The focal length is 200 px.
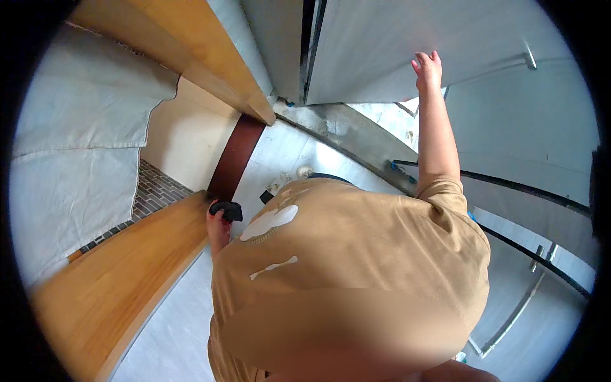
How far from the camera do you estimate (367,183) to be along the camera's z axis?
1.29 m

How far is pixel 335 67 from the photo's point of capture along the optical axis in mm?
499

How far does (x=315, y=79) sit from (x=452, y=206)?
1.845 feet

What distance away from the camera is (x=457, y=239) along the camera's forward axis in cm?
16.8

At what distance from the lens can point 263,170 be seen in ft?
4.15

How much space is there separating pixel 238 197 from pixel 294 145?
516 mm

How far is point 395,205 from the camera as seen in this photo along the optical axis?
0.730 ft

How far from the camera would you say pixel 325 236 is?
0.21m

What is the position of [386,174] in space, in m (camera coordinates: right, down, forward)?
(0.503, -0.126, 1.163)

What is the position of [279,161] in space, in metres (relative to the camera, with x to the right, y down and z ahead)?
(-0.185, -0.218, 1.270)

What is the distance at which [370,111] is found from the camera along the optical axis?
1.05m

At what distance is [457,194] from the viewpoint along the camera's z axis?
236 millimetres

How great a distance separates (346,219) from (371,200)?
4.1 centimetres

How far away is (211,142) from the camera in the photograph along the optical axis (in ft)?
4.25

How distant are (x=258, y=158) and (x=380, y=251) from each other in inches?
45.93

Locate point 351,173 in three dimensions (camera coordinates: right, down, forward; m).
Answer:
(0.295, -0.144, 1.290)

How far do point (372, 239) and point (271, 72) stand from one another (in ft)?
2.70
